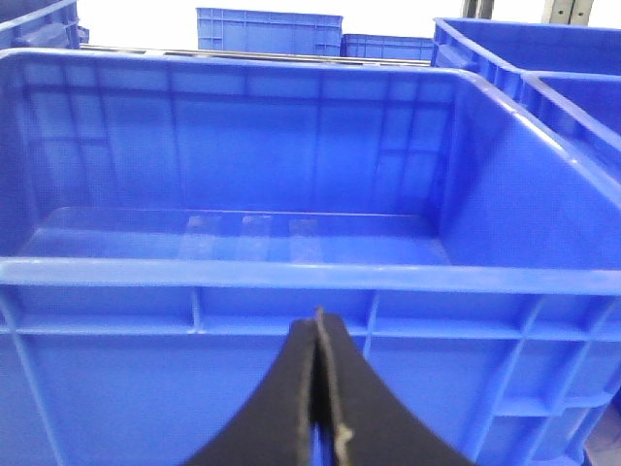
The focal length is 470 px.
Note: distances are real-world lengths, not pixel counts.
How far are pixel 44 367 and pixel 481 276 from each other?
171 mm

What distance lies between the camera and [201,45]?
119.4cm

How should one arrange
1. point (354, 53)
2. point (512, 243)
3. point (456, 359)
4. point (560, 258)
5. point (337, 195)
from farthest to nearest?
1. point (354, 53)
2. point (337, 195)
3. point (512, 243)
4. point (560, 258)
5. point (456, 359)

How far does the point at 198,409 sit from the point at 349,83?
31.2 centimetres

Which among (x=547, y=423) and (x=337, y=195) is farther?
(x=337, y=195)

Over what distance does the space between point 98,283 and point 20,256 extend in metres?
0.310

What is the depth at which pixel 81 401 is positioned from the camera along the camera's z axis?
0.203 meters

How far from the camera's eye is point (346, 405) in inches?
3.01

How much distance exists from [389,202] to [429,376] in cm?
30.4

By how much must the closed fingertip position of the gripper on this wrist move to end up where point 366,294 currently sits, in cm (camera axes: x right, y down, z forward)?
(1.8, -0.5, 5.8)

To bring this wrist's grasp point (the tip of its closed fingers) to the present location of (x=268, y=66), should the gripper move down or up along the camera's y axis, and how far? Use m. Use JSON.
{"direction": "up", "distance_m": 0.169}

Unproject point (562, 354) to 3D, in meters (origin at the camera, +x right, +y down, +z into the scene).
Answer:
(0.102, 0.054, 0.198)

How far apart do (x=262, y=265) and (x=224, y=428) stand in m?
0.101

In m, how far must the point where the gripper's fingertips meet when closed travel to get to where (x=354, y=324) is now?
0.067

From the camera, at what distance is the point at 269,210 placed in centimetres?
49.0

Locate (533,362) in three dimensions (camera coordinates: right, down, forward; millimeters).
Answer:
(92, 58, 201)

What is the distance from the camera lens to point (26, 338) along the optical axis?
0.177m

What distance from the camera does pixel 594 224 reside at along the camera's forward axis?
0.809ft

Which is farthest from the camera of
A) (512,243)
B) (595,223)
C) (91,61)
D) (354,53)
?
(354,53)

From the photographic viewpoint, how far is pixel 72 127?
1.436ft

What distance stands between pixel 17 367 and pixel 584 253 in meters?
0.269

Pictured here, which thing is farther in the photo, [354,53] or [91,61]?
[354,53]

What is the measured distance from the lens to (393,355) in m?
0.194

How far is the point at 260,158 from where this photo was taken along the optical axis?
461 millimetres

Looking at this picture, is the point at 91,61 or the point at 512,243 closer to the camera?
the point at 512,243

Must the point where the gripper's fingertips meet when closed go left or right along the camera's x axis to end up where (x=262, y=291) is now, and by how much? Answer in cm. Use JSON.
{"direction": "left", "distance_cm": 2.0}

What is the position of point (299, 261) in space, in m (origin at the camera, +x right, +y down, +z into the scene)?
(-0.014, 0.035, 0.430)
